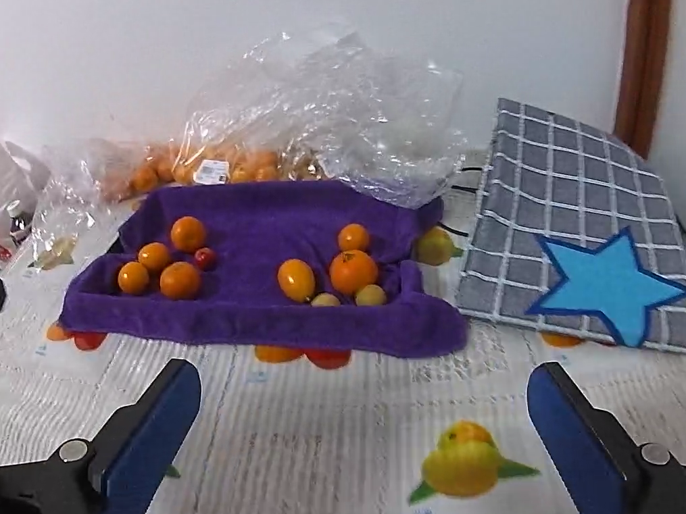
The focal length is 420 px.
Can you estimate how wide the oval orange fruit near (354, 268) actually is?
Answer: About 4.2 centimeters, judging by the image.
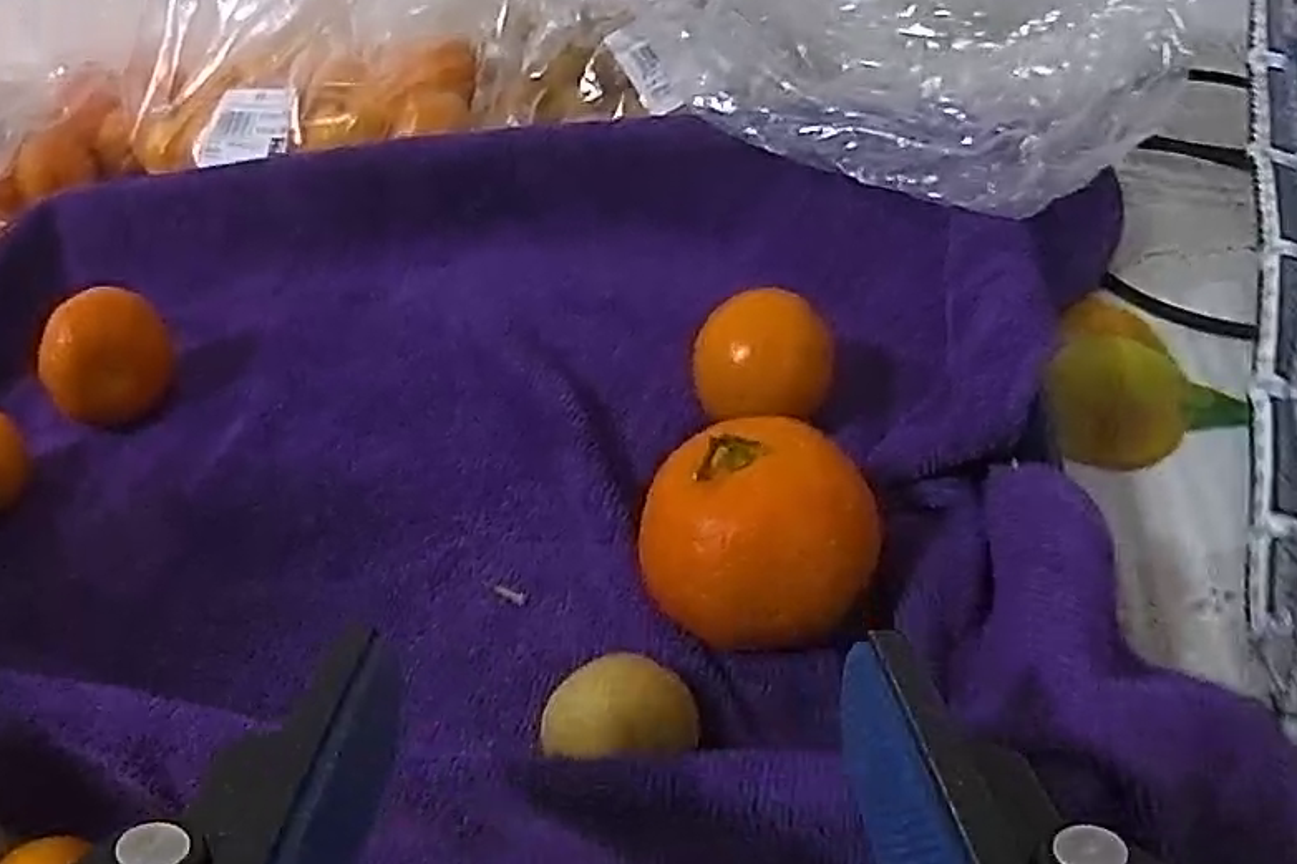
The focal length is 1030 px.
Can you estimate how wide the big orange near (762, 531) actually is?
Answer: About 4.2 centimeters, judging by the image.
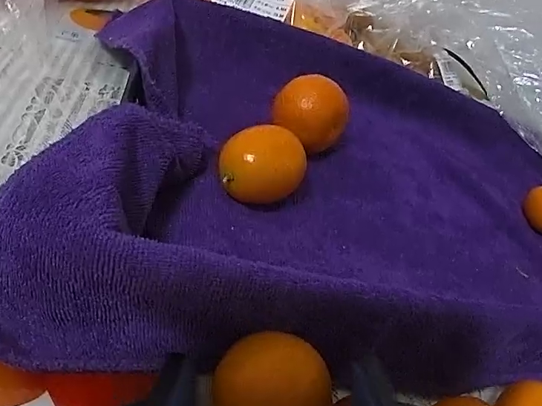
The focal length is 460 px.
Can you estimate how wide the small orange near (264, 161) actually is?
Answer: About 3.5 centimeters, judging by the image.
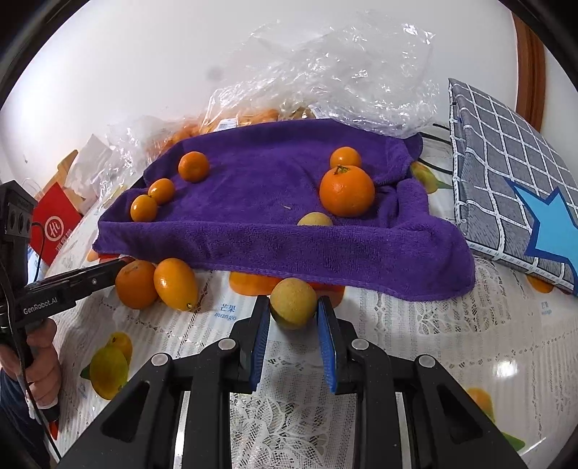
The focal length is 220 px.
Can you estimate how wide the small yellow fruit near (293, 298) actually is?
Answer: About 2.4 centimeters, judging by the image.
